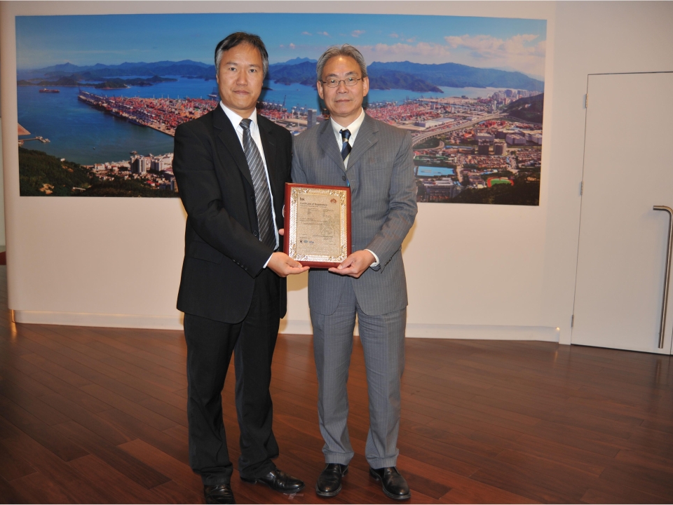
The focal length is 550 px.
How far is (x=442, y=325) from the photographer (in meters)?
4.88

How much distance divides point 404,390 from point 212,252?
191cm

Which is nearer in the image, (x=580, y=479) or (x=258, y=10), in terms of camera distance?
(x=580, y=479)

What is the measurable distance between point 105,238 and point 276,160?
3.23 meters

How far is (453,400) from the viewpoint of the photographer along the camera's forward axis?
343cm

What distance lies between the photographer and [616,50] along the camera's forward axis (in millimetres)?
4393

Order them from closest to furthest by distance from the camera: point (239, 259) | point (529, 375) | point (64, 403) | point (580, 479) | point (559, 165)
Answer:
1. point (239, 259)
2. point (580, 479)
3. point (64, 403)
4. point (529, 375)
5. point (559, 165)

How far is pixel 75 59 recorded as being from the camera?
15.9 ft

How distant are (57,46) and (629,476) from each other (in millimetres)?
5237

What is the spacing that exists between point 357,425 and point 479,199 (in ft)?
8.12

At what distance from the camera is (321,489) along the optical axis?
233cm

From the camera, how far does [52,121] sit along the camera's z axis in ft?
16.0

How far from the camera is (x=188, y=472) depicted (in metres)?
2.51

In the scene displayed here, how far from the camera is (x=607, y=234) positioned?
4.56m

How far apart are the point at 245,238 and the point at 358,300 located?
1.77ft

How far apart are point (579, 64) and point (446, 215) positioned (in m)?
1.61

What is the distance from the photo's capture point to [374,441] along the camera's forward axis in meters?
2.40

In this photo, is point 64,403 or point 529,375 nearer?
point 64,403

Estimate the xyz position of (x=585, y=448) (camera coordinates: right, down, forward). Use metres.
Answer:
(1.25, 0.99, 2.79)

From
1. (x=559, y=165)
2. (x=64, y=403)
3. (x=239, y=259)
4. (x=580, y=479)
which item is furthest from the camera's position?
(x=559, y=165)

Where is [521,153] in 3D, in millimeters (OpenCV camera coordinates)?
(1564, -840, 4690)

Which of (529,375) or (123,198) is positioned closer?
(529,375)

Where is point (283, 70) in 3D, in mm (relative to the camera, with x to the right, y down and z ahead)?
(-456, -1566, 4755)
